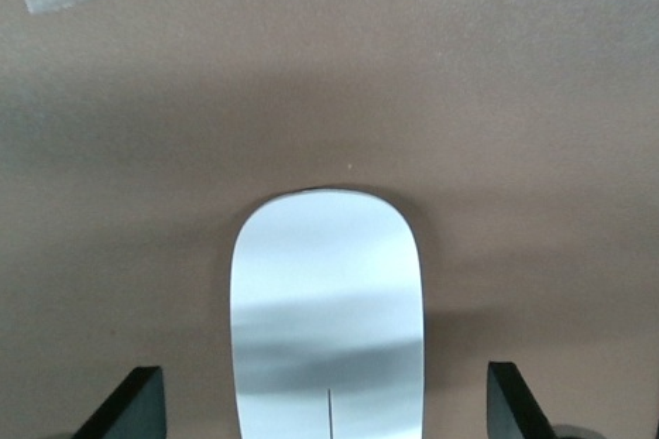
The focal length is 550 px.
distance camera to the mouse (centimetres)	17
